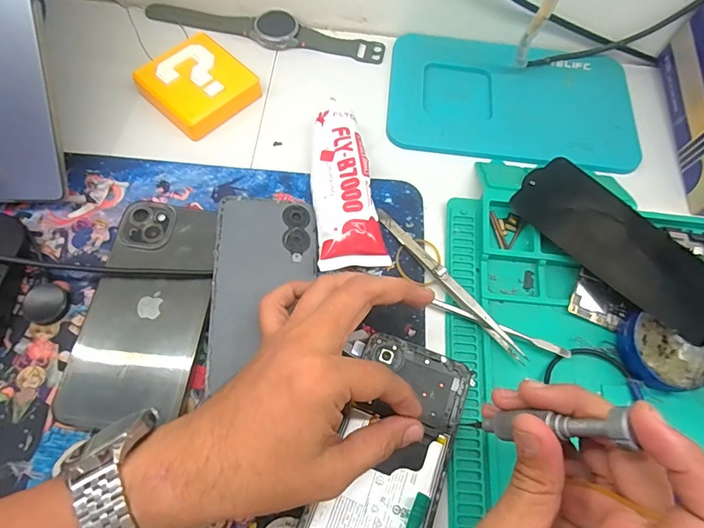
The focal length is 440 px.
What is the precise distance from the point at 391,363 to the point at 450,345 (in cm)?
4.7

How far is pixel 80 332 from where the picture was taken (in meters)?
0.295

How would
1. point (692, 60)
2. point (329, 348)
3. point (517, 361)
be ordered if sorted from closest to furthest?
point (329, 348)
point (517, 361)
point (692, 60)

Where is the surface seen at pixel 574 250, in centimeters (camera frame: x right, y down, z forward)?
(17.4, -1.1, 34.5)

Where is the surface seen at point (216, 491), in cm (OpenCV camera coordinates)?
(-6.4, 10.7, 20.8)

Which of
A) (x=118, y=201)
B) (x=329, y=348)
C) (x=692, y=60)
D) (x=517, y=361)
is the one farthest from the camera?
(x=692, y=60)

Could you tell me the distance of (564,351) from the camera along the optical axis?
0.312 metres

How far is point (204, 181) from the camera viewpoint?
36.1 centimetres

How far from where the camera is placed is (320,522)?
0.263 meters

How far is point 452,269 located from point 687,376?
17.4 centimetres

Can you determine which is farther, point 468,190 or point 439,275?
point 468,190

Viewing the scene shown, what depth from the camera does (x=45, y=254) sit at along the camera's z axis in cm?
32.3

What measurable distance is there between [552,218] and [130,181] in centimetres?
34.1

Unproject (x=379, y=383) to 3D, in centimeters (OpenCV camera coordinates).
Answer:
(1.5, 6.5, 24.1)

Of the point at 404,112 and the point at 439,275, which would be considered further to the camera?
the point at 404,112

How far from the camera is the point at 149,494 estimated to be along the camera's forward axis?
0.674 ft

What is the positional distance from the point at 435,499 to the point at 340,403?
0.106 meters

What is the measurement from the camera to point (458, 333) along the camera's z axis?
323 mm

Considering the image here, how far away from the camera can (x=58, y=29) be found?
406 mm

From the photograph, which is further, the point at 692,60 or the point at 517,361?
the point at 692,60

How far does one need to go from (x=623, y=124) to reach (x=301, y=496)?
1.368ft

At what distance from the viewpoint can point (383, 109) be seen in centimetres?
40.5

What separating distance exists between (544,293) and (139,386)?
0.965 ft
